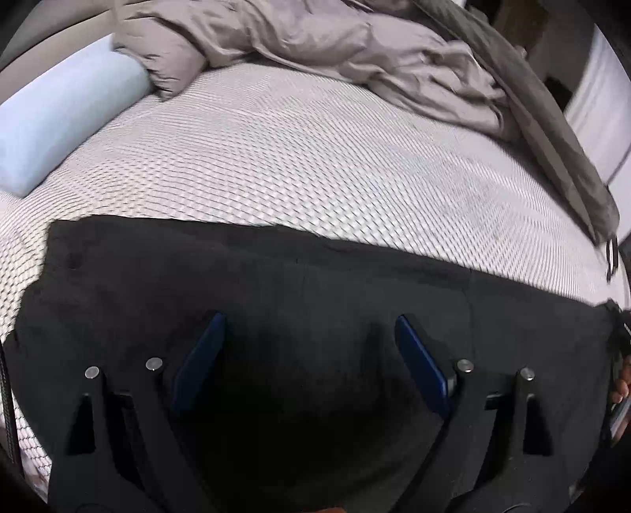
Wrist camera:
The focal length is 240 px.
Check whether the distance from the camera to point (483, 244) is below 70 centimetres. yes
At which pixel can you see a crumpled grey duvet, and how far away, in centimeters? (316, 43), 41.5 centimetres
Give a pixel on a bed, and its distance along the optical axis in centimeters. (300, 166), 28.5 centimetres
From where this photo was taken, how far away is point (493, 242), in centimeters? 27.7 centimetres
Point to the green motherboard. can't see any green motherboard
